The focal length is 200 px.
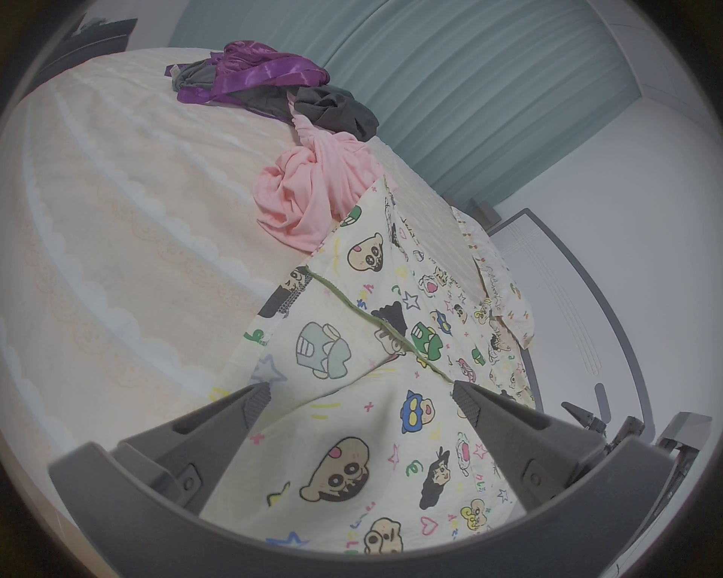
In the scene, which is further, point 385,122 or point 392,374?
point 385,122

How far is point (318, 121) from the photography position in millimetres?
279

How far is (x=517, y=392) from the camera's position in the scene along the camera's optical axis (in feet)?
1.175

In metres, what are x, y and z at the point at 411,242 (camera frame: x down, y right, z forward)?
(-0.084, 0.093, 0.341)

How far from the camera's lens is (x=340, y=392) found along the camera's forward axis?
12.8cm

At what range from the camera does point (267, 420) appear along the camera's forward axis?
0.090 meters

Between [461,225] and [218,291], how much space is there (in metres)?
1.036

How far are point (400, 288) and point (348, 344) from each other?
104 mm

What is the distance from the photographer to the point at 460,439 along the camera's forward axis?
0.598ft

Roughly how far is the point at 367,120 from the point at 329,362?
1.650 feet

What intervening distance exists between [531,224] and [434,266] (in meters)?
1.178

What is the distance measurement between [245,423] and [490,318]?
523 millimetres

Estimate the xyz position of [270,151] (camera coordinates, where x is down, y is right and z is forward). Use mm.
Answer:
(-187, -123, 217)

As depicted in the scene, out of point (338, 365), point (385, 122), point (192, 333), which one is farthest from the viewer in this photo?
point (385, 122)

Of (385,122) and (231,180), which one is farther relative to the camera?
(385,122)

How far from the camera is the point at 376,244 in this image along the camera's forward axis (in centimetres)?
20.4

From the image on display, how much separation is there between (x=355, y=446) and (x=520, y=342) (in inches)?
35.81

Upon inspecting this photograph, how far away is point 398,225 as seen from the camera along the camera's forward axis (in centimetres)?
32.6

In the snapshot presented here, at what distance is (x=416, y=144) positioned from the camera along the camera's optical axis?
3.807 ft

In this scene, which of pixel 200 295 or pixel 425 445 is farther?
pixel 425 445

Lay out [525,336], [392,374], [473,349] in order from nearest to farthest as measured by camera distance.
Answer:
[392,374]
[473,349]
[525,336]

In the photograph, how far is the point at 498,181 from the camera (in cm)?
124.3

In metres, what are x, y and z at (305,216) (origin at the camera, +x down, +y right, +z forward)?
(-0.066, -0.049, 0.166)
